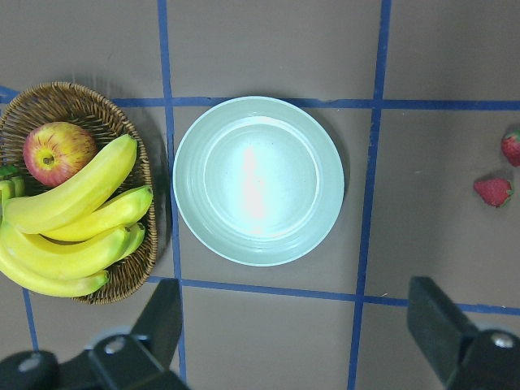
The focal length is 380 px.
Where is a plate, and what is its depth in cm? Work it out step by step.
Location: (258, 183)
Endpoints: (186, 133), (330, 229)
Span in pixels = sqrt((330 - 186)**2 + (229 - 133)**2) = 173 px
True span ~ 19.6 cm
Depth = focal length * true span / span in pixels = 380 * 19.6 / 173 = 43.1 cm
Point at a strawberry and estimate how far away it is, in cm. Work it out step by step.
Location: (496, 191)
Endpoints: (493, 179), (493, 205)
Span in pixels = 205 - 179 = 26 px
True span ~ 2.8 cm
Depth = focal length * true span / span in pixels = 380 * 2.8 / 26 = 40.9 cm
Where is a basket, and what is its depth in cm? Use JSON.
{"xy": [58, 101], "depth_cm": 44.5}
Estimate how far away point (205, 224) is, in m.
0.462
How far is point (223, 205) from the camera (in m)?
0.463
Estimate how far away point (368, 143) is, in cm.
42.4
